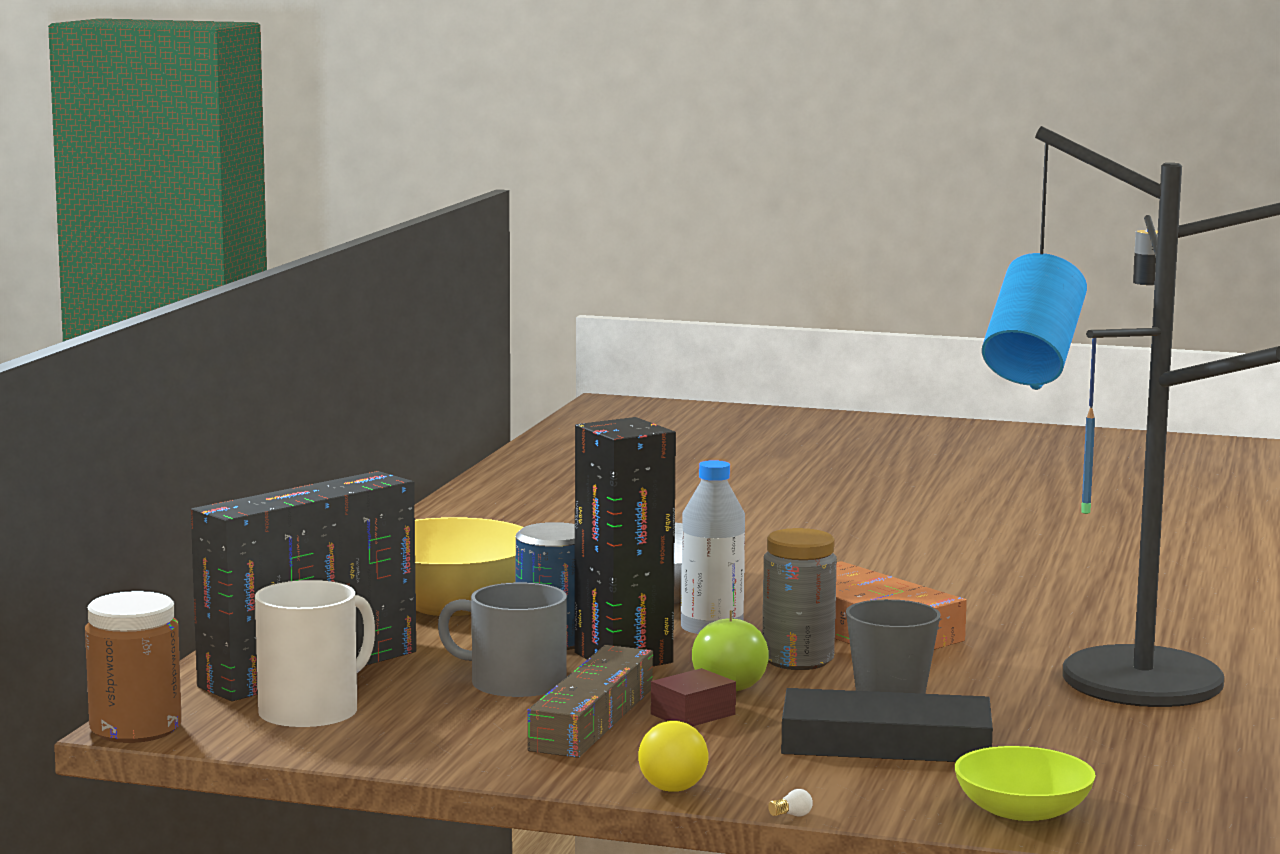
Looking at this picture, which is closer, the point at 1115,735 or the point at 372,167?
the point at 1115,735

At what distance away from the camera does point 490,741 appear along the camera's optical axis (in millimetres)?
2047

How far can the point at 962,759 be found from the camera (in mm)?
1921

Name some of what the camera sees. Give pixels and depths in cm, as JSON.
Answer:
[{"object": "mug", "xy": [513, 638], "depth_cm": 214.9}, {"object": "ball", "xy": [673, 756], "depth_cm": 190.7}]

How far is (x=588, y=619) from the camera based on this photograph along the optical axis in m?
2.253

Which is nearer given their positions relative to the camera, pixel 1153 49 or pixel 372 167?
pixel 372 167

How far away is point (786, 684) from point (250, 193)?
1.933m

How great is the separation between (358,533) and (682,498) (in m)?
0.729

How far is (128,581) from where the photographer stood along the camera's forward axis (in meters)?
2.399

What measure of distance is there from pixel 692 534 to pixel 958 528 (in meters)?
0.520

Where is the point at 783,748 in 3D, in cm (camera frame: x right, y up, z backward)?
(12.1, -27.2, -202.0)

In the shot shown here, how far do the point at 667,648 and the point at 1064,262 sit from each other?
514 mm

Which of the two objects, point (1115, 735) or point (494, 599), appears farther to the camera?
point (494, 599)

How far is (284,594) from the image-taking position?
2132 millimetres

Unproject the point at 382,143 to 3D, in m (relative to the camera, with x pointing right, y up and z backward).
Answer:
(-0.518, 0.571, -4.807)

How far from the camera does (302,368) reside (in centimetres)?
278.1

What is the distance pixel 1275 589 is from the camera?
2.513 m

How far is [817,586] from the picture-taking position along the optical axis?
7.283 feet
